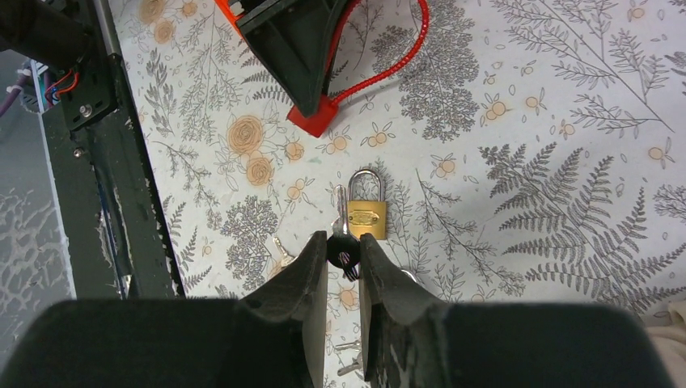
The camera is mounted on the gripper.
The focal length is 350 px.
- far object pixel (4, 133) vs pixel (447, 105): pixel (4, 133)
- pixel (357, 360) vs pixel (251, 23) farther: pixel (357, 360)
- pixel (4, 133) / pixel (357, 360) distance: 0.524 m
- depth at pixel (318, 165): 0.314 m
- pixel (366, 31) vs pixel (57, 90) closest: pixel (366, 31)
- real distance pixel (447, 105) to pixel (366, 31): 0.106 m
